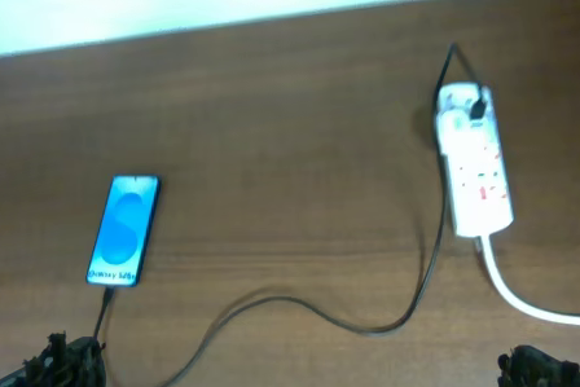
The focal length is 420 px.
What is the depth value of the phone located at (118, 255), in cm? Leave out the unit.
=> 56.2
